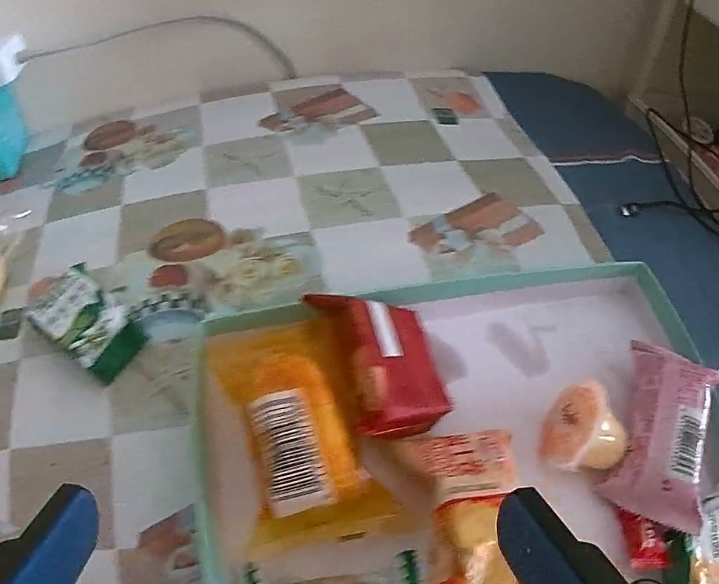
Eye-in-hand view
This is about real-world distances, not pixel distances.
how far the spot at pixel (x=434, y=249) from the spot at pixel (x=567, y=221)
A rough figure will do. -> approximately 5 in
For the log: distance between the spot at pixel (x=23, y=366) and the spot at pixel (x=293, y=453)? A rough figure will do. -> approximately 7 in
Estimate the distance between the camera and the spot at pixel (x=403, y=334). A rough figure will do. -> approximately 9 in
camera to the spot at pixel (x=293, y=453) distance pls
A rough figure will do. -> approximately 7 in
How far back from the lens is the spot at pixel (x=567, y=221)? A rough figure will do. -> approximately 14 in
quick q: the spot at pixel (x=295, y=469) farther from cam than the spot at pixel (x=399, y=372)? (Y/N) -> N
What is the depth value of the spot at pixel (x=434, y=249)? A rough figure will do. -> approximately 13 in
